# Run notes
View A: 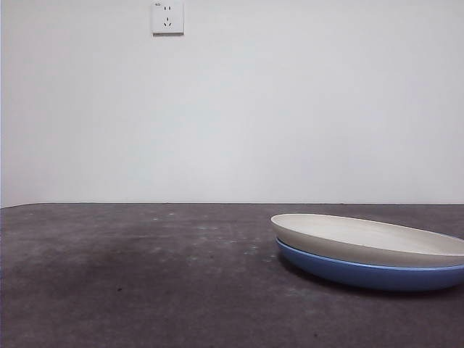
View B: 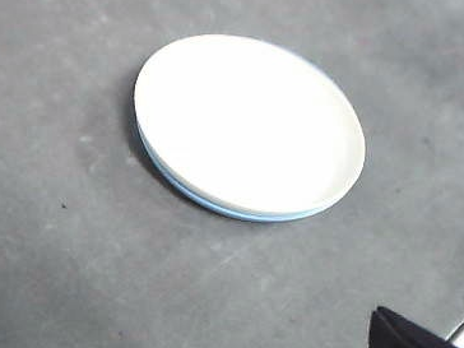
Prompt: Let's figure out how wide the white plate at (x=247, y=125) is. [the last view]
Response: Roughly 20.0 centimetres.

